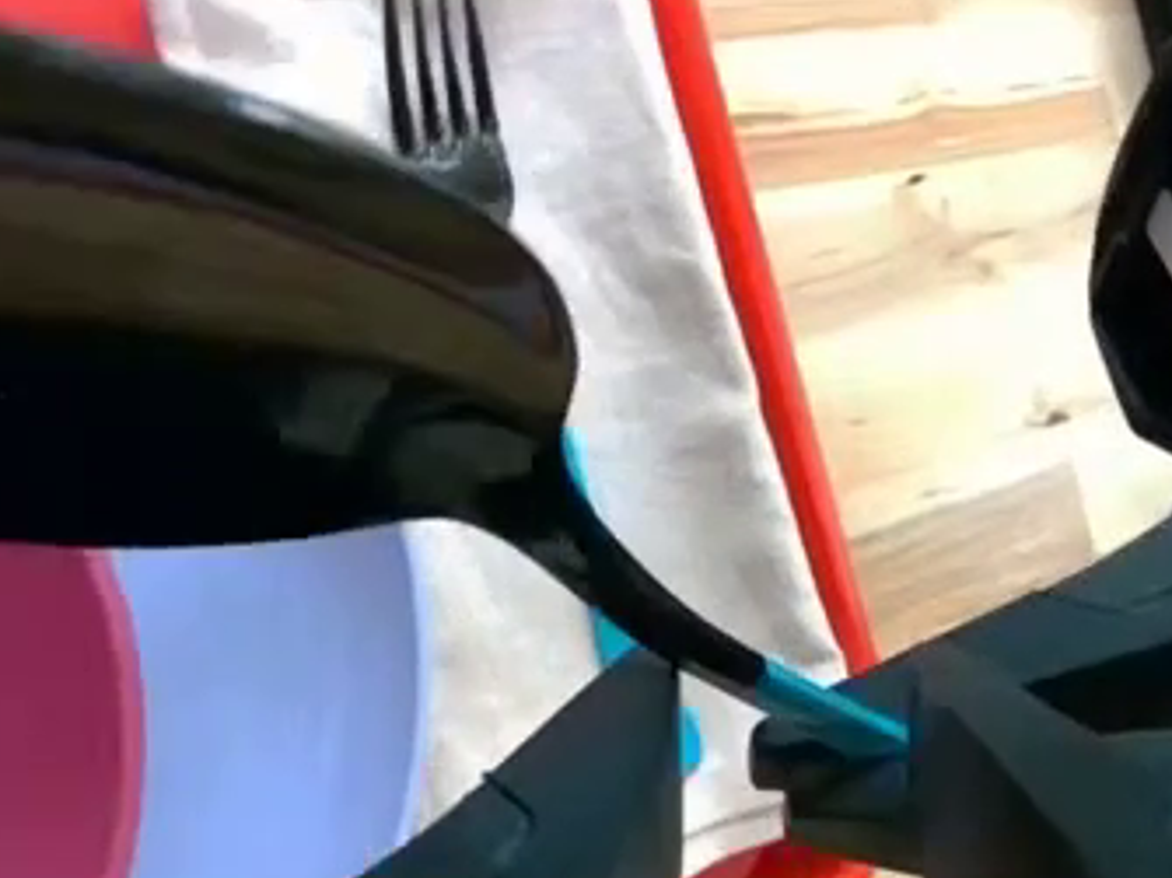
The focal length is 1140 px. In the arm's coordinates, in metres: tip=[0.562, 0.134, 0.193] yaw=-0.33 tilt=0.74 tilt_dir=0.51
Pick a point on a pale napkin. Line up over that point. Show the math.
Pale napkin: at (267, 8)
Going straight down, the gripper lands at: (407, 706)
Error right in the image ≈ -0.035 m
Error up in the image ≈ 0.148 m
Image right, in the arm's axes = (cos(yaw), sin(yaw)) = (cos(-0.33), sin(-0.33)) = (0.946, -0.324)
Image up, in the arm's axes = (-sin(yaw), cos(yaw)) = (0.324, 0.946)
Move = error right · image right + error up · image up = -0.035 · (0.946, -0.324) + 0.148 · (0.324, 0.946) = (0.015, 0.151) m
New position = tip + move = (0.562, 0.134) + (0.015, 0.151) = (0.577, 0.285) m
Distance to move = √(0.015² + 0.151²) = 0.152 m
Lined up before the move (within 0.02 m)? 0.152 ≥ 0.02, so no
